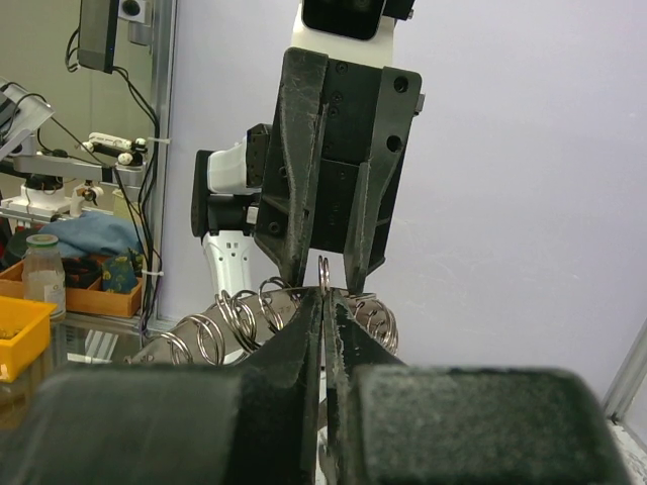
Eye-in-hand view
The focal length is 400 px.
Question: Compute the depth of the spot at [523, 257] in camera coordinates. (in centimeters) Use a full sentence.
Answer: In this image, the depth of the spot at [523, 257] is roughly 77.0 centimeters.

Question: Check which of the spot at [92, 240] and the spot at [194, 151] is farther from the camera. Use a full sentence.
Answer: From the camera's viewpoint, the farther of the spot at [92, 240] and the spot at [194, 151] is the spot at [92, 240].

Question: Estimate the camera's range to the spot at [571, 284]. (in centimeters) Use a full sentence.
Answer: The estimated depth of the spot at [571, 284] from the camera is 78.4 centimeters.

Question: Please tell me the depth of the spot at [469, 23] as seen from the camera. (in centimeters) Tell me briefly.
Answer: The spot at [469, 23] sits 64.4 centimeters from the camera.

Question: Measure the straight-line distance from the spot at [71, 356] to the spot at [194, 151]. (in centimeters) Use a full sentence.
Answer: The distance from the spot at [71, 356] to the spot at [194, 151] is 42.2 centimeters.

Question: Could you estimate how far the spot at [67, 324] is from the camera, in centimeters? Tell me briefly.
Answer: The spot at [67, 324] sits 75.5 centimeters from the camera.

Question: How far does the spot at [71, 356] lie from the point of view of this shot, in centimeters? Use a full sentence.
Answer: The z-distance from the camera to the spot at [71, 356] is 68.4 centimeters.

